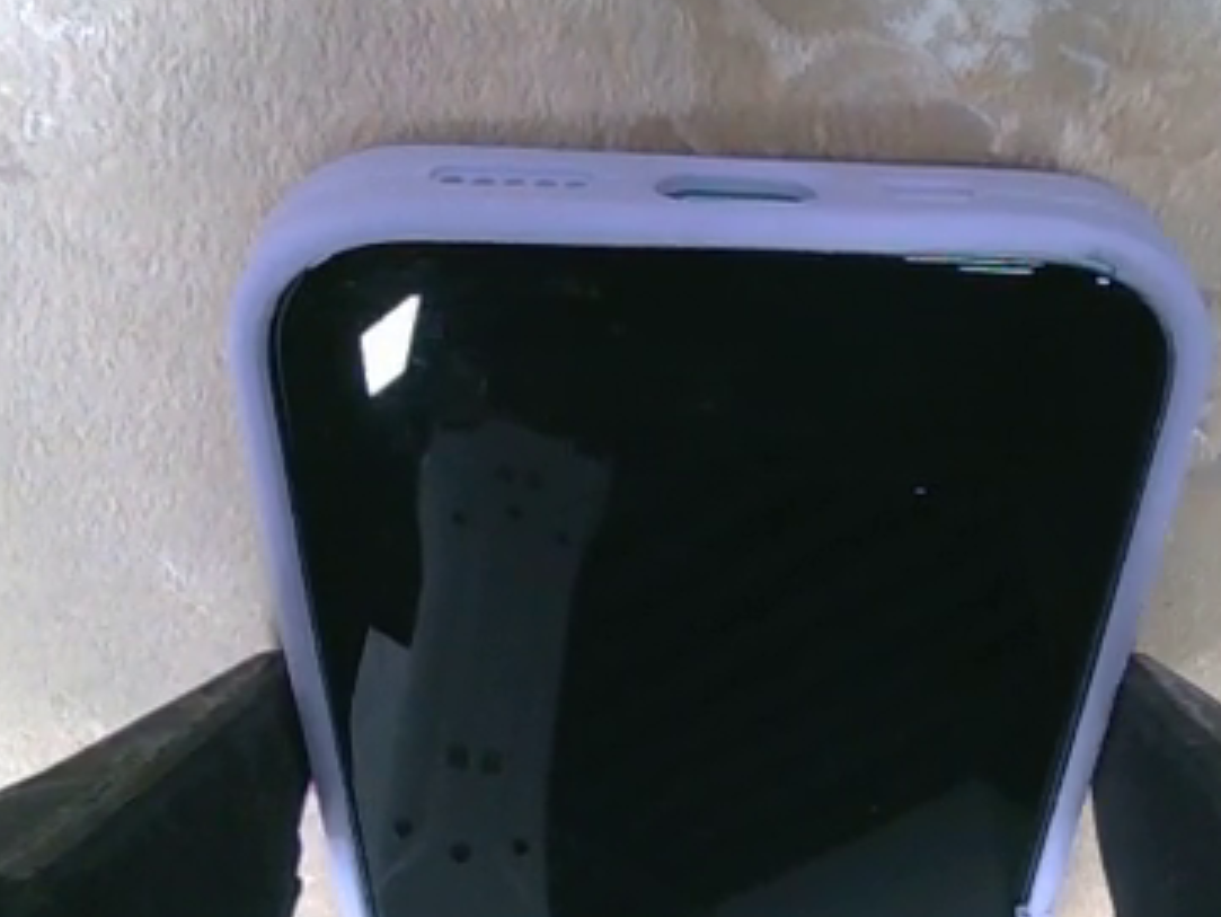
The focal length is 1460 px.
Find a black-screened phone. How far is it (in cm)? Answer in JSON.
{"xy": [728, 664], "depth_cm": 12.9}
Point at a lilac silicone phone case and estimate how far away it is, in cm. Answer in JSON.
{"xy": [711, 194], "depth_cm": 10.6}
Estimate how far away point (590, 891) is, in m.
0.148
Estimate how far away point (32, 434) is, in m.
0.129
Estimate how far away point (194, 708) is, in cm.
12.2
